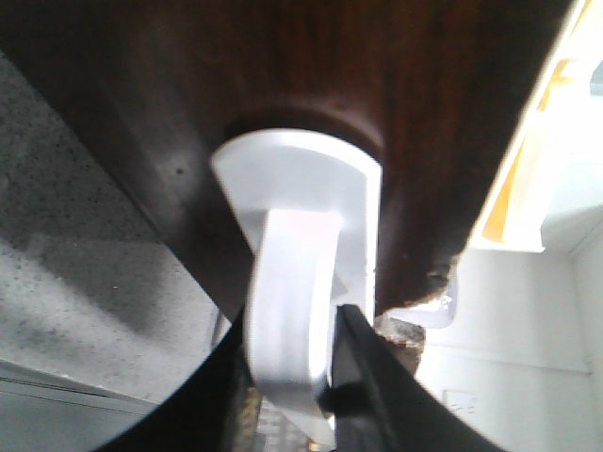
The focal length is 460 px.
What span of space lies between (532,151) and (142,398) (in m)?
0.308

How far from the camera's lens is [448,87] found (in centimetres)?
6.7

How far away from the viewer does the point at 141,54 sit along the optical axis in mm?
70

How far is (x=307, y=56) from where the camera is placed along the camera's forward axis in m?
0.066

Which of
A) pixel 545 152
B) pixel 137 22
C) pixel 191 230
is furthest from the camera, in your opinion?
pixel 545 152

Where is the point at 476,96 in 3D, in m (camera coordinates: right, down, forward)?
(0.025, -0.016, 0.068)

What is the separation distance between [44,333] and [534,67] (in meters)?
0.262

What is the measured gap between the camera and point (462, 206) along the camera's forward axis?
9.0 centimetres

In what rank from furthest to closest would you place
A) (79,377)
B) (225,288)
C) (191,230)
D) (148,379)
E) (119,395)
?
(148,379) → (119,395) → (79,377) → (225,288) → (191,230)

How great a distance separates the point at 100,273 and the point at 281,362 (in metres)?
0.243

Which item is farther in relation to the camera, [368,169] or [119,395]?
[119,395]

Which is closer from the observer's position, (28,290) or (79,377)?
(28,290)

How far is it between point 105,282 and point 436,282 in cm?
23.9

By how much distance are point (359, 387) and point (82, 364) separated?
0.251m

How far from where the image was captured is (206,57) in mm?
69

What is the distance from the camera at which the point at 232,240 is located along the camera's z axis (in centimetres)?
11.7

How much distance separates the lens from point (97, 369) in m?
0.291

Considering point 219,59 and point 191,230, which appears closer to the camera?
point 219,59

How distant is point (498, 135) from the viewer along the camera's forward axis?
0.073m

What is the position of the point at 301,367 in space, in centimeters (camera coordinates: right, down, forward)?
(0.0, 2.8, 8.1)

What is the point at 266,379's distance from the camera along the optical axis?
83 mm

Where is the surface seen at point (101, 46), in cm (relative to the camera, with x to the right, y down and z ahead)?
(-3.0, -2.4, 7.1)
